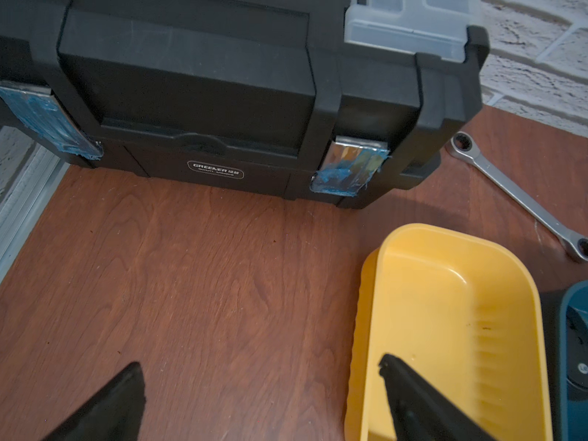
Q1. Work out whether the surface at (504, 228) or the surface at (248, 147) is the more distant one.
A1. The surface at (504, 228).

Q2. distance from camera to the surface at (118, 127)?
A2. 19.5 centimetres.

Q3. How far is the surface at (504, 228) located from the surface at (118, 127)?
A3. 47.7 centimetres.

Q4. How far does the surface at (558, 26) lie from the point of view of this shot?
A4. 34.1 centimetres.

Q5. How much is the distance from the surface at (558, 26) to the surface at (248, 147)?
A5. 41.7 centimetres.

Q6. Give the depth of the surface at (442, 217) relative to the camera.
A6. 36.0 centimetres.

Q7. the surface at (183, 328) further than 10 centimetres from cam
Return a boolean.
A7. True

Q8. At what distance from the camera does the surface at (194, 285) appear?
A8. 28.0 centimetres.

